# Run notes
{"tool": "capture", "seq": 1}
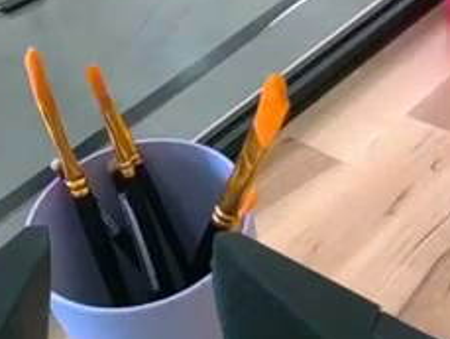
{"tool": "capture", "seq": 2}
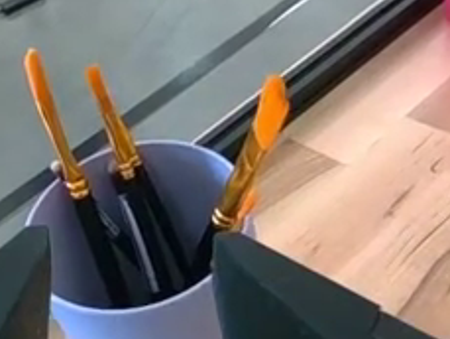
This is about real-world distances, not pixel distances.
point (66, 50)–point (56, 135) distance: 2133 mm
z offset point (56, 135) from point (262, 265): 121 mm
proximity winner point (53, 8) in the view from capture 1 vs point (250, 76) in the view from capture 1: point (250, 76) in the view from capture 1
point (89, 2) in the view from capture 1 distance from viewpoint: 2481 mm
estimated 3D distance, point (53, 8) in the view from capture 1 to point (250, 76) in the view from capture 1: 1011 mm
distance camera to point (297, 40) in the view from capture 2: 2042 mm
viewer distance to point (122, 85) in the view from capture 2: 2019 mm
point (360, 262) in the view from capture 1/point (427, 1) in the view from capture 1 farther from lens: point (427, 1) in the view from capture 1
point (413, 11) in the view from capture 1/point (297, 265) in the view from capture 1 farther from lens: point (413, 11) in the view from capture 1
